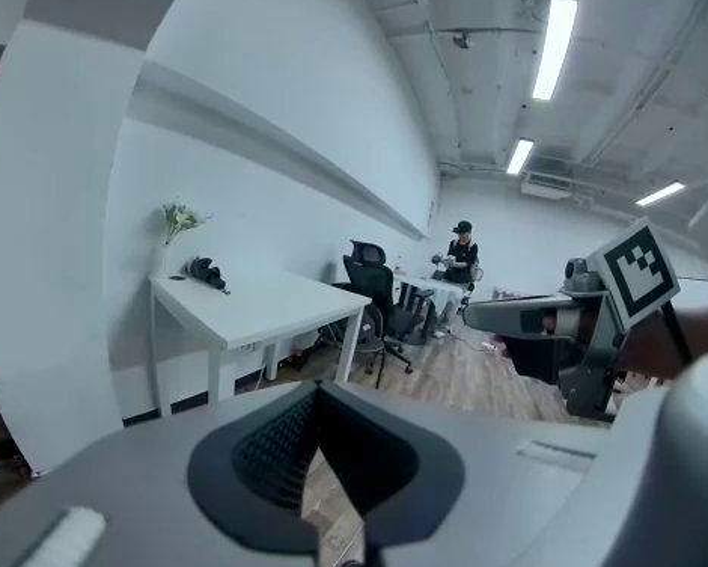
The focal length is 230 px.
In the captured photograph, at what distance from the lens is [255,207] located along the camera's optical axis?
102.2 cm

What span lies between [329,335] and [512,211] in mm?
4915

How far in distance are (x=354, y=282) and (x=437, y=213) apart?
155.62 inches

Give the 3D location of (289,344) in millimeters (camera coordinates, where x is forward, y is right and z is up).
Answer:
(1597, -460, -455)

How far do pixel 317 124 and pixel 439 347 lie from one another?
8.638ft

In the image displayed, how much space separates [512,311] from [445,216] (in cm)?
523.7

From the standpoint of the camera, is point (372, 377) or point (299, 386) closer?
point (299, 386)

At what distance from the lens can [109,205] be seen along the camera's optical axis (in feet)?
1.518

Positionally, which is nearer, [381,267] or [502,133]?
[381,267]

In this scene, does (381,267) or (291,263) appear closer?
(291,263)

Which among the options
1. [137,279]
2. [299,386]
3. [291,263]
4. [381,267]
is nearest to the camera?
[299,386]

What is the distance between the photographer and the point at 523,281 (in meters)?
4.285

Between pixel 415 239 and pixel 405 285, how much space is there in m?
1.663

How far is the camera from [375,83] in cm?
148.8

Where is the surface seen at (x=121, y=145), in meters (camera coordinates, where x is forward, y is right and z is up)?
(0.433, -0.754, 0.458)

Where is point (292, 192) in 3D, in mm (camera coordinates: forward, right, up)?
(1228, -347, 535)

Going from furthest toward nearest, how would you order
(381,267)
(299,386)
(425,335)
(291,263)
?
1. (425,335)
2. (381,267)
3. (291,263)
4. (299,386)

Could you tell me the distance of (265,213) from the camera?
109.3 centimetres

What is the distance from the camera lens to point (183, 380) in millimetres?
854

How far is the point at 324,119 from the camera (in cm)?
108.7

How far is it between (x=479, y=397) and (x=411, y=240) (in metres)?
2.713

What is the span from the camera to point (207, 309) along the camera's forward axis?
0.527 metres

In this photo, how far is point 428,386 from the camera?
1836mm
